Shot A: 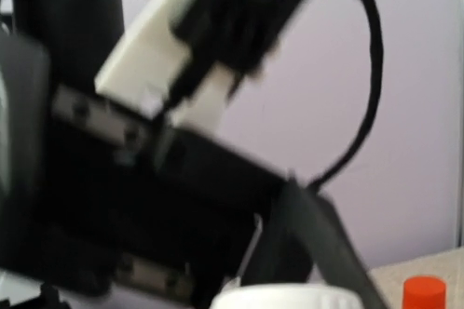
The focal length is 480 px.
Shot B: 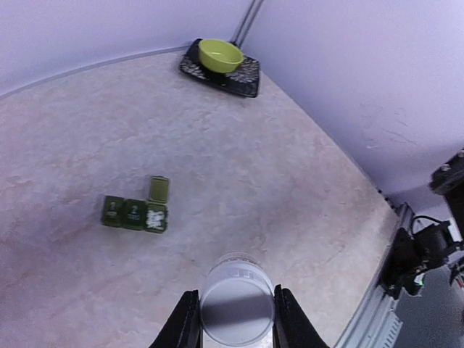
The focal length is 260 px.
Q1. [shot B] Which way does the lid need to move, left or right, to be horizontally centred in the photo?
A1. right

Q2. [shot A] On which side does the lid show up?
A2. right

